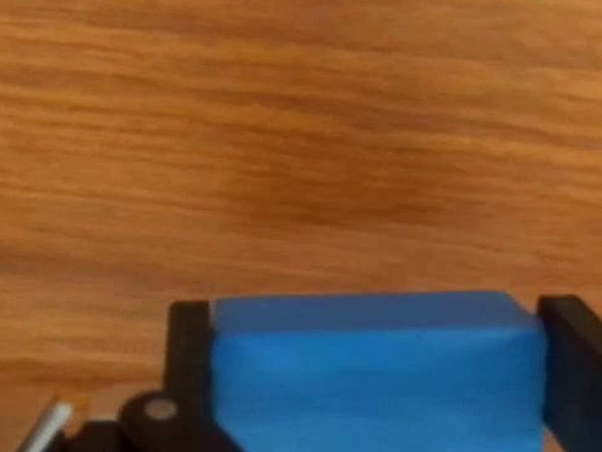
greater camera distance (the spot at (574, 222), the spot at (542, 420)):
The spot at (574, 222).
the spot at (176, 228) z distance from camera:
22 centimeters.
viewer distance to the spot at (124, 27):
20 centimeters.
